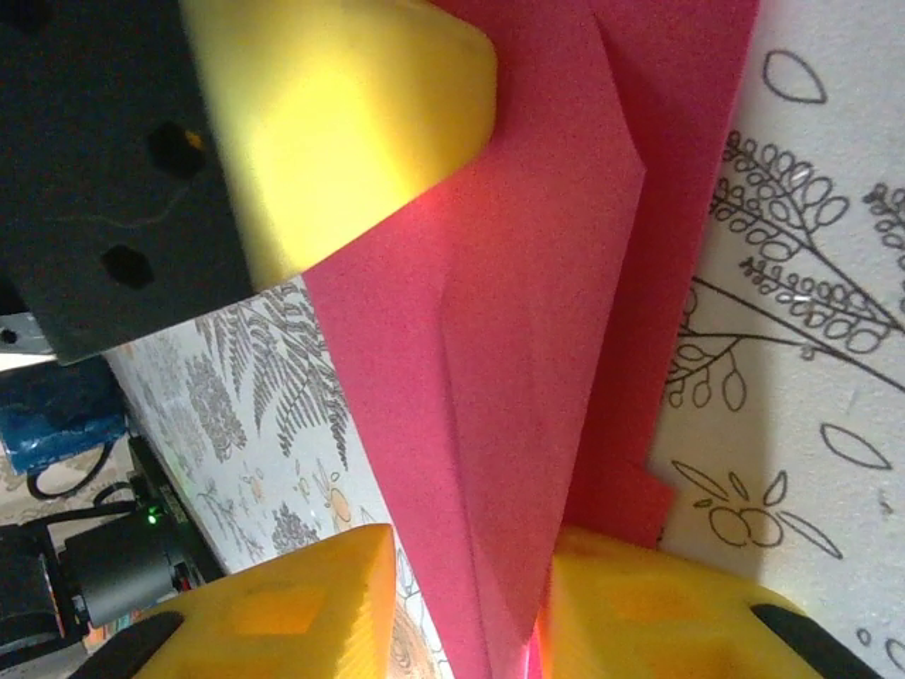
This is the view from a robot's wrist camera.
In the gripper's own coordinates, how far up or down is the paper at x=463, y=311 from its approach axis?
Shift 36 millimetres up.

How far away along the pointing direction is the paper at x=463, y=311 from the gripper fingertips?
Around 18 millimetres to go.

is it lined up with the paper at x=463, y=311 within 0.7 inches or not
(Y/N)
N

